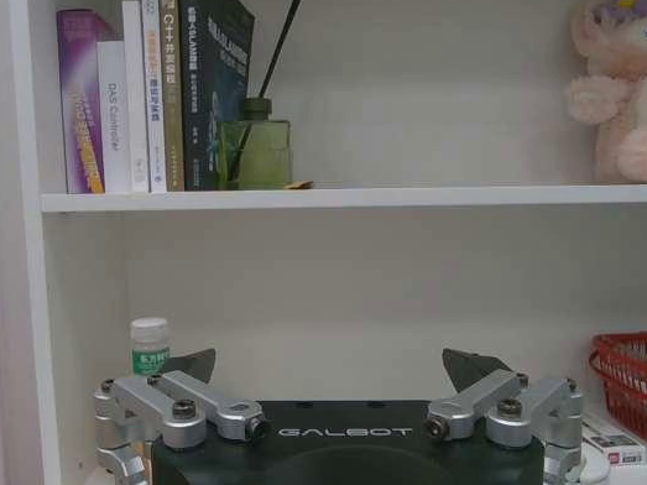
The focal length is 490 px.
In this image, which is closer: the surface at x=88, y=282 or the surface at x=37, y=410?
The surface at x=88, y=282

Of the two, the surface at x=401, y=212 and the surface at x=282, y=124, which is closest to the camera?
The surface at x=282, y=124

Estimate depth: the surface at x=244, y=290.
73.5 centimetres

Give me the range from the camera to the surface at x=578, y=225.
76.0 centimetres

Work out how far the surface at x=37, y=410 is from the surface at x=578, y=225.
88.6 centimetres

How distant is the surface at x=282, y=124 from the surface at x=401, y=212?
24.0 centimetres

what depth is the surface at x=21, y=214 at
70.8 centimetres

